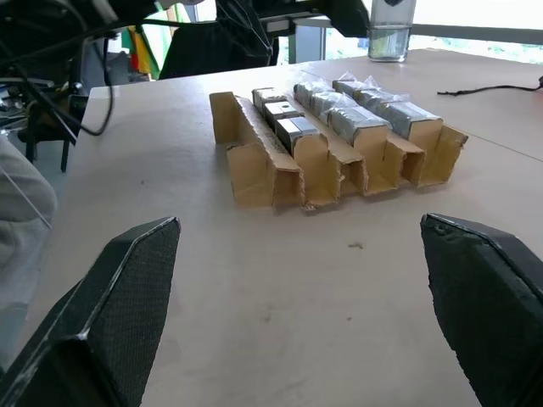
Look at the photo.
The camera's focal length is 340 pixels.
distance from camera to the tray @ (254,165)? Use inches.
9.2 inches
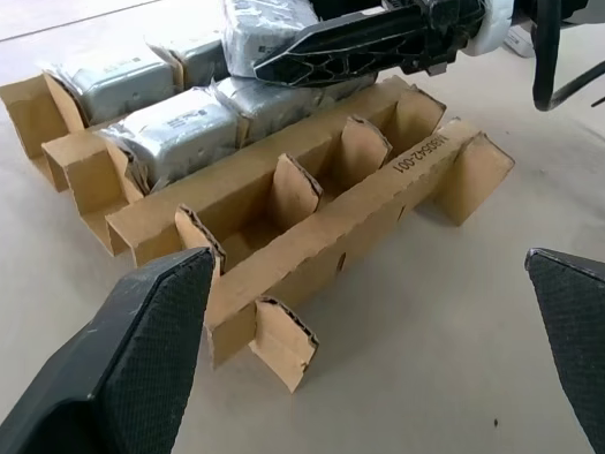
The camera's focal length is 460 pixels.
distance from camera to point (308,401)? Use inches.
6.8 inches
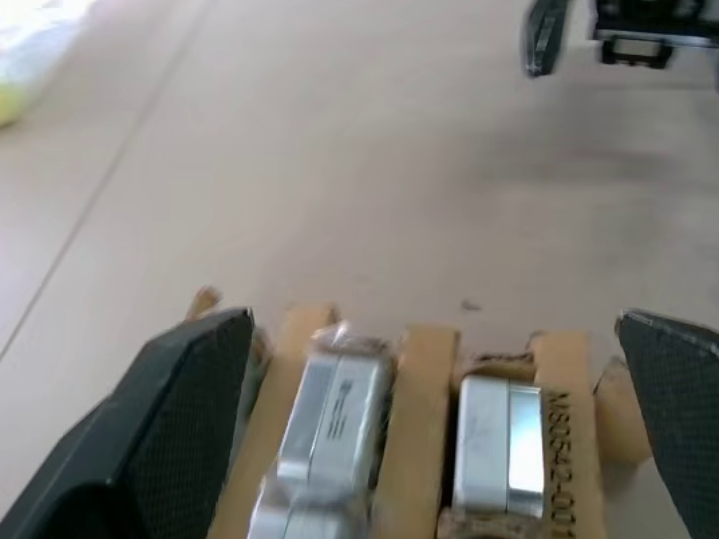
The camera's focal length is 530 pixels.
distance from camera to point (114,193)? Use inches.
13.2 inches
